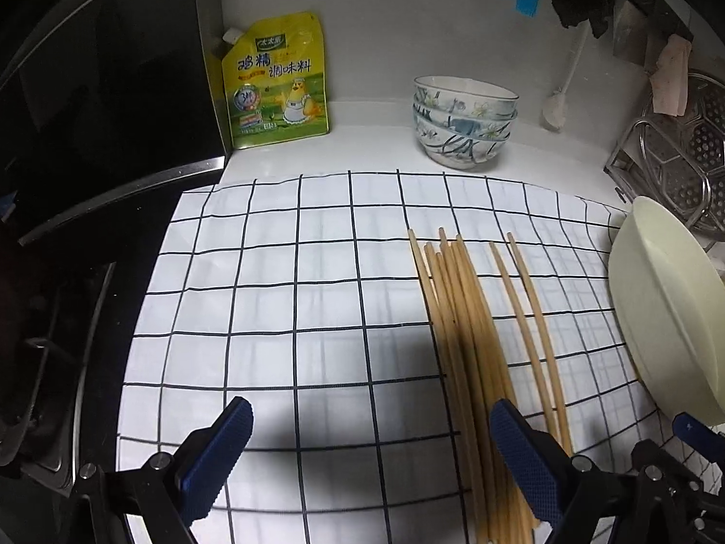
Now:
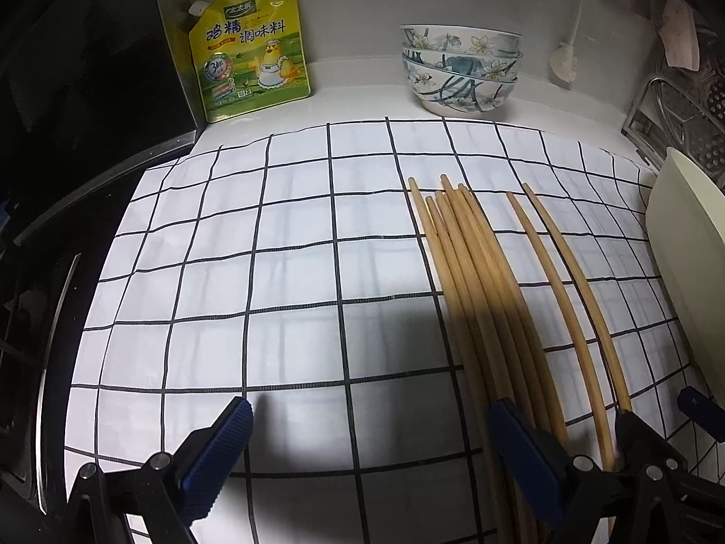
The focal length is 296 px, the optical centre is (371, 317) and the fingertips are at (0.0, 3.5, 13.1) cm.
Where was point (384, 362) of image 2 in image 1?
[395, 371]
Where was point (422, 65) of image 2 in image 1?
[430, 122]
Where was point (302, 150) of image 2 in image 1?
[329, 196]
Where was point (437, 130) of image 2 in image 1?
[438, 184]
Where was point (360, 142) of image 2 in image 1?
[376, 193]
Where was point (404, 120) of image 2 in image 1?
[412, 174]
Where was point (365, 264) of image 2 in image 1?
[381, 299]
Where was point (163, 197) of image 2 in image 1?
[205, 223]
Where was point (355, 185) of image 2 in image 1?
[372, 232]
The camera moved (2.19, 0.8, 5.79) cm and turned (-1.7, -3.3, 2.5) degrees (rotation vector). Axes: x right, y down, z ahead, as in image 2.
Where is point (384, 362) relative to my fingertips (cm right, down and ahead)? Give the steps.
Match in image 1: (395, 371)
Lens distortion: small
Without the rotation = (395, 371) rotated by (1.7, 3.3, -2.5) degrees = (414, 361)
Parallax in x = 414 - 384 = 30 px
Pixels from centre = 414 - 371 = 43 px
Depth = (focal length · move right - pixels from centre · move ahead) / parallax = (296 · 2.19 - 43 · 5.79) / 30 = (648.24 - 248.97) / 30 = 399.27 / 30 = 13.3 cm
Right of the camera = (x - centre x) · depth / focal length = (384 - 371) · 13.3 / 296 = 0.6 cm
Down from the camera = (y - centre y) · depth / focal length = (362 - 317) · 13.3 / 296 = 2.0 cm
From the fingertips = (right, down, depth) - fingertips = (0.6, 2.0, 13.3) - (0.0, 3.5, 13.1) = (0.6, -1.5, 0.2) cm
Would closing now pinch that exact spot? maybe
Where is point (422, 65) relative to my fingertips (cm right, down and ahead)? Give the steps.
Match in image 1: (430, 122)
Lens distortion: too large to triangulate
Depth by eye ≈ 18.4 cm
Right of the camera ≈ 4.4 cm
Down from the camera ≈ -21.7 cm
From the fingertips = (right, down, depth) - fingertips = (4.4, -21.7, 18.4) - (0.0, 3.5, 13.1) = (4.4, -25.2, 5.3) cm
Would closing now pinch that exact spot? no
